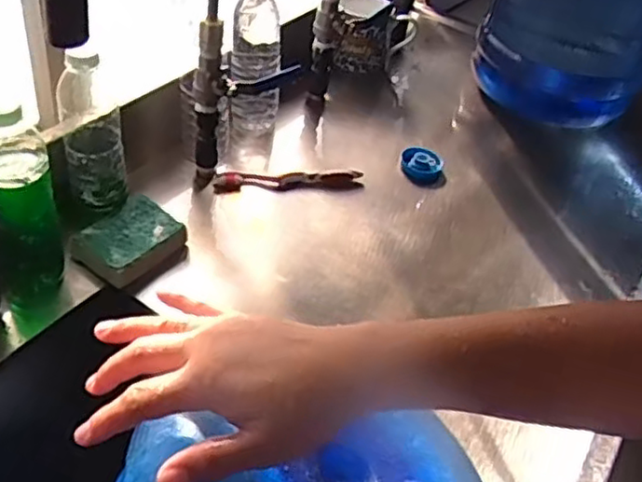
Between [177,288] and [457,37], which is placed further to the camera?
[457,37]

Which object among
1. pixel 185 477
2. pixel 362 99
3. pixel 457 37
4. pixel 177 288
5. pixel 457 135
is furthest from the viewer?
pixel 457 37

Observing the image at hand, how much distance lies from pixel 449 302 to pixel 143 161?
43.0cm

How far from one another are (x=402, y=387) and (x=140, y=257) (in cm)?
39.0

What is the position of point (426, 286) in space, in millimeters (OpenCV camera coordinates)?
(115, 48, 758)

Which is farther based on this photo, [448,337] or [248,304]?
[248,304]

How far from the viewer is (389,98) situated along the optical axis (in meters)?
1.104

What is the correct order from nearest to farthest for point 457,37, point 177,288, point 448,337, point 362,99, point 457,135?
point 448,337 < point 177,288 < point 457,135 < point 362,99 < point 457,37

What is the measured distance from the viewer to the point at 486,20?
43.22 inches

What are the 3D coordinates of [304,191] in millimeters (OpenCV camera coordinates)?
(-21, -63, 838)

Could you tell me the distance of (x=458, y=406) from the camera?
1.311 ft

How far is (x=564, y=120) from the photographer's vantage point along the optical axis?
1.024m

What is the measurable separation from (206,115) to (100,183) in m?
0.146

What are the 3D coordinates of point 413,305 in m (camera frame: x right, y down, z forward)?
(0.098, 0.067, 0.737)

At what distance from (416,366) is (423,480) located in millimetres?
130

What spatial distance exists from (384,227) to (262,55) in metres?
0.277

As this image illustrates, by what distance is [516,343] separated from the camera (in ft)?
1.301

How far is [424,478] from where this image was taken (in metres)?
0.474

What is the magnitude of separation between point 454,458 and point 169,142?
53.3cm

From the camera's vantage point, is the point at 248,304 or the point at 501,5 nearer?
the point at 248,304

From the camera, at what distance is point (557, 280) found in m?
0.795

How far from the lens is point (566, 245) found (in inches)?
33.11

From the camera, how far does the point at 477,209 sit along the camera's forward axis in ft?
2.854
